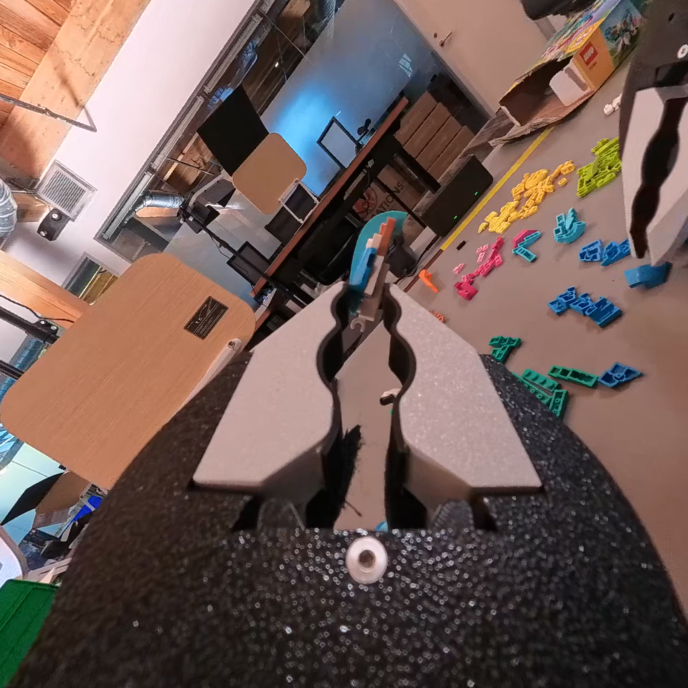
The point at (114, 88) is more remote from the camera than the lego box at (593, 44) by 276 cm.
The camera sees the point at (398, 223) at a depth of 14 cm.
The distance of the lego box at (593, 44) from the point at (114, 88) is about 419 cm.
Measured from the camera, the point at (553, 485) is 6 cm away.
